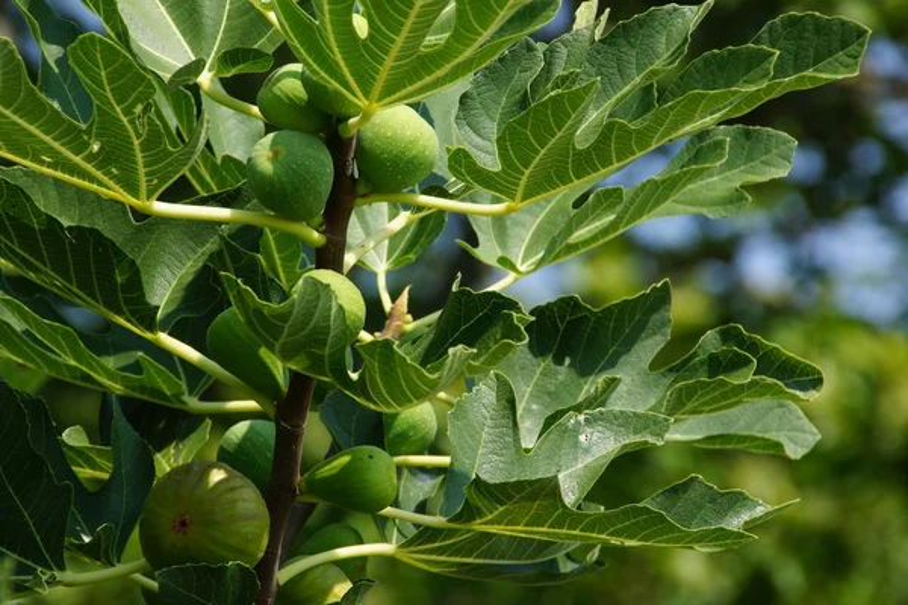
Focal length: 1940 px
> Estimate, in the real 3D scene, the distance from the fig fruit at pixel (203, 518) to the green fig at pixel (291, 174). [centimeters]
13.8
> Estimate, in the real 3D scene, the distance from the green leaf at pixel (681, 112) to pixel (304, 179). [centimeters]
14.8
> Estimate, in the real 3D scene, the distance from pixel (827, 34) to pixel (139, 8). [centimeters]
29.3
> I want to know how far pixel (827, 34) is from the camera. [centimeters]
78.4
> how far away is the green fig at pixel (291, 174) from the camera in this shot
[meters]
0.742
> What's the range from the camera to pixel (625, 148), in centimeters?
76.6
